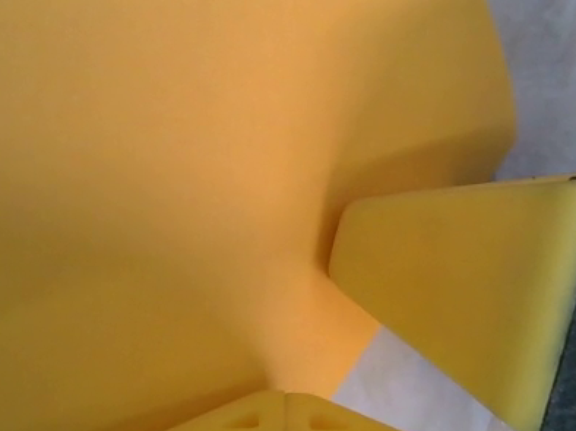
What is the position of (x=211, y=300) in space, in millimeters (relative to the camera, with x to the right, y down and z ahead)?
(-12, 13, 87)

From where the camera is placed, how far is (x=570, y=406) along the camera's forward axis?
66 millimetres

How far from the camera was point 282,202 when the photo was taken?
0.310ft

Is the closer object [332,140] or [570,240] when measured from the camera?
[570,240]

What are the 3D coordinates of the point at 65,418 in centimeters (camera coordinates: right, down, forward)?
(-2.9, 2.6, 7.3)

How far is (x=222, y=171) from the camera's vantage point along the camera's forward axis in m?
0.09

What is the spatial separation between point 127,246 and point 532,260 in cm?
5.1

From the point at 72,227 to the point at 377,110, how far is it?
6.1cm

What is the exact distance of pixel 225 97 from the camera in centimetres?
8.5

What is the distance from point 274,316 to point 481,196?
39 millimetres

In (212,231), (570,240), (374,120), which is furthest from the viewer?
(374,120)

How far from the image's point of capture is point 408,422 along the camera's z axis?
0.12 m

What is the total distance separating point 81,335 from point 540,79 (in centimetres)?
13.1

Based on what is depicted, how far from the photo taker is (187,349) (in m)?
0.09

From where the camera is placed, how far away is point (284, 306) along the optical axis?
0.318 ft

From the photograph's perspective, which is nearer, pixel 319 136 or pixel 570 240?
pixel 570 240

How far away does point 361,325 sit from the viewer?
4.36 inches

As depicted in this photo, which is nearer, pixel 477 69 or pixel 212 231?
pixel 212 231

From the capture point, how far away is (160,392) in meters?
0.08

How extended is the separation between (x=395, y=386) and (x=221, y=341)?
1.87 inches

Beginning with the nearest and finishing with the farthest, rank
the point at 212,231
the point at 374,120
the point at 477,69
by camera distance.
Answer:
1. the point at 212,231
2. the point at 374,120
3. the point at 477,69

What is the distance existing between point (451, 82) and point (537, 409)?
0.253 feet

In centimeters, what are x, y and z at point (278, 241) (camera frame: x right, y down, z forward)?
(-0.2, 0.4, 9.5)
